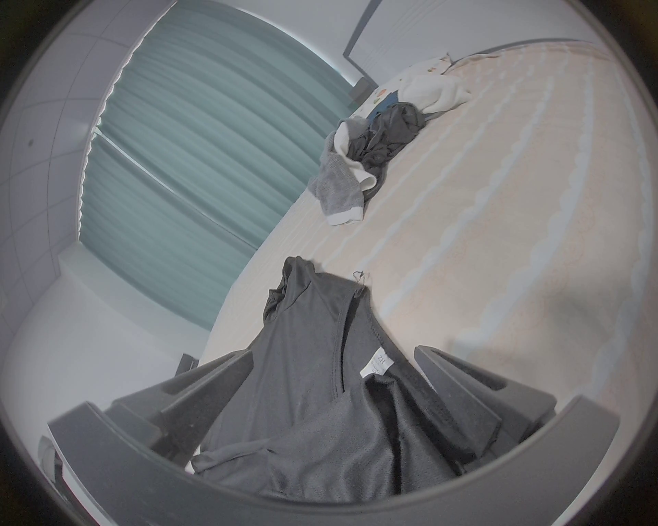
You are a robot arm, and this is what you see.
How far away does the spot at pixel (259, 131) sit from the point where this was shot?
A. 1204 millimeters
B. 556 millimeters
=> A
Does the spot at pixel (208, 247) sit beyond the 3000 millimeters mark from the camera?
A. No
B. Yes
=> A
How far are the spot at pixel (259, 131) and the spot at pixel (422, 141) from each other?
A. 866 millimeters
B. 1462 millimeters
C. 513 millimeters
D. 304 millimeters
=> B
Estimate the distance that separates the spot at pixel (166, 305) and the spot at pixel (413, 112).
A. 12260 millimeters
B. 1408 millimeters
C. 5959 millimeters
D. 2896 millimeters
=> D
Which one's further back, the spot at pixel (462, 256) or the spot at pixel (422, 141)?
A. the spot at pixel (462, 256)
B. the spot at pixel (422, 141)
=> B
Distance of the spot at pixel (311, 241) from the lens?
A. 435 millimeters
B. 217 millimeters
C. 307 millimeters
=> A
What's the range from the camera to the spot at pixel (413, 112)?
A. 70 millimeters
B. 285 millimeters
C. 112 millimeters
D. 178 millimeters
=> B
